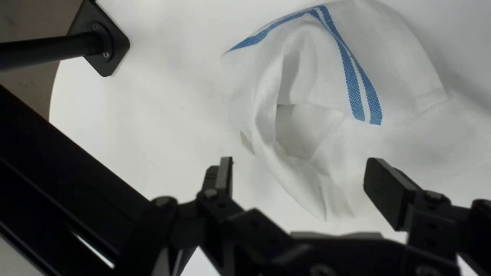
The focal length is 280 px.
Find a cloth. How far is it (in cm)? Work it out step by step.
Position in the image: (338, 98)
Endpoints: (238, 138), (441, 83)
Apparent span = √((441 - 238)² + (138 - 83)²) = 210 px
Real span ≈ 22.2 cm
Depth = focal length · real span / apparent span = 280 · 22.2 / 210 = 29.6 cm
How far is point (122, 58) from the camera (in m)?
0.405
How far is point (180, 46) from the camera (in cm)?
35.3
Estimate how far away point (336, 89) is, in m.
0.289
